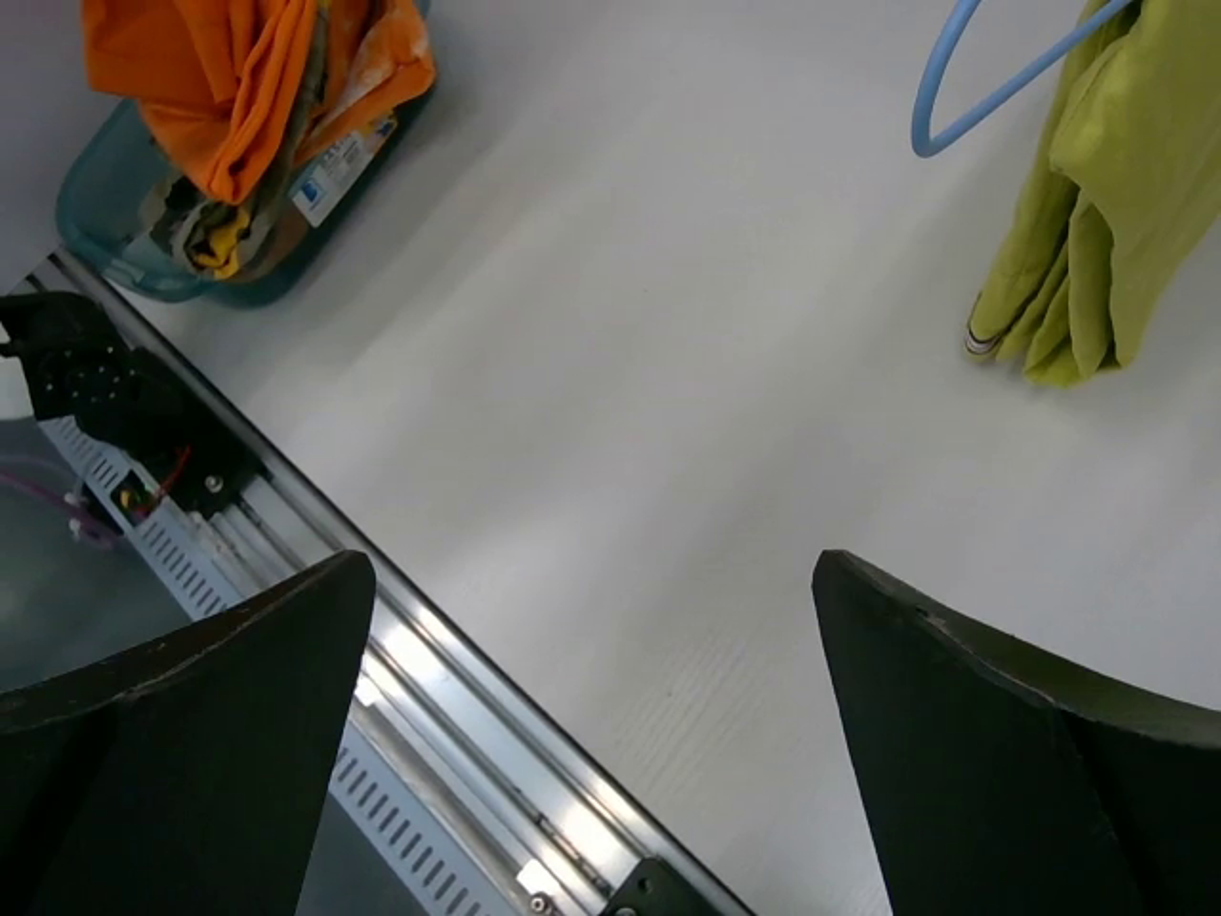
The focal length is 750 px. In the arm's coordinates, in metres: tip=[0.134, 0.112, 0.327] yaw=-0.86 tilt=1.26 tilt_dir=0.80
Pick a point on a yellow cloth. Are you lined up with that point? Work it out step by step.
Yellow cloth: pixel (1120, 195)
Spot straight below the gripper: (741, 696)
Gap right in the image ~ 0.155 m
Gap up in the image ~ 0.138 m
Image right, in the arm's axes = (cos(yaw), sin(yaw)) = (cos(-0.86), sin(-0.86)) = (0.652, -0.758)
Image up, in the arm's axes = (-sin(yaw), cos(yaw)) = (0.758, 0.652)
Move = gap right * image right + gap up * image up = 0.155 * (0.652, -0.758) + 0.138 * (0.758, 0.652) = (0.206, -0.028) m
Target = tip + move = (0.134, 0.112) + (0.206, -0.028) = (0.340, 0.084) m
Distance to move = sqrt(0.206**2 + (-0.028)**2) = 0.208 m
Lined up (within 0.02 m)? 0.208 >= 0.02, so no
